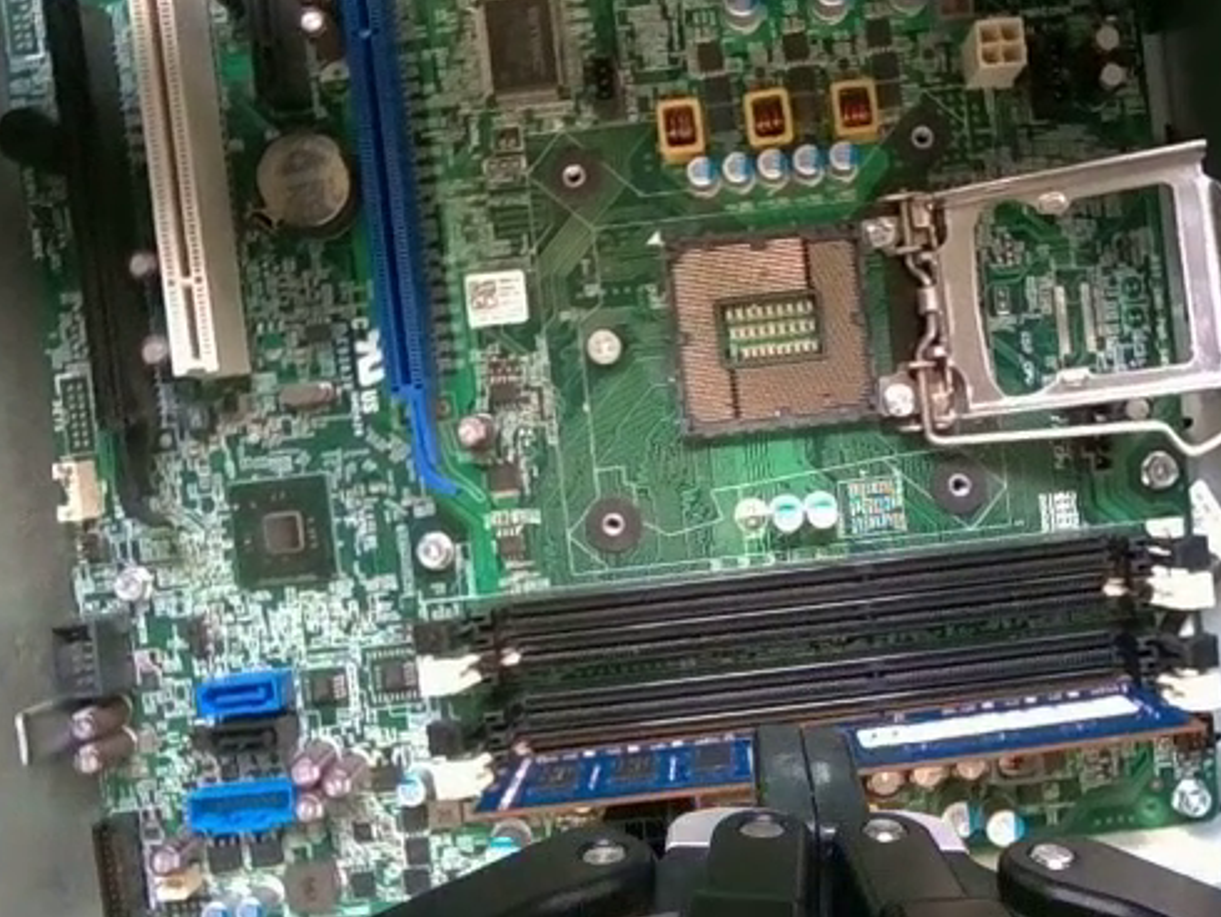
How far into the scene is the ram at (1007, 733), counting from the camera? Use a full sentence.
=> Looking through the camera, the ram at (1007, 733) is about 18.5 cm away.
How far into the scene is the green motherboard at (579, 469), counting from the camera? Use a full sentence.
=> Looking through the camera, the green motherboard at (579, 469) is about 21.3 cm away.
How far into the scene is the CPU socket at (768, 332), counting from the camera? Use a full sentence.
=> Looking through the camera, the CPU socket at (768, 332) is about 21.1 cm away.
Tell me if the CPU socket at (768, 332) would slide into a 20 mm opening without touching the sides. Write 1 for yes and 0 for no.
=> 0
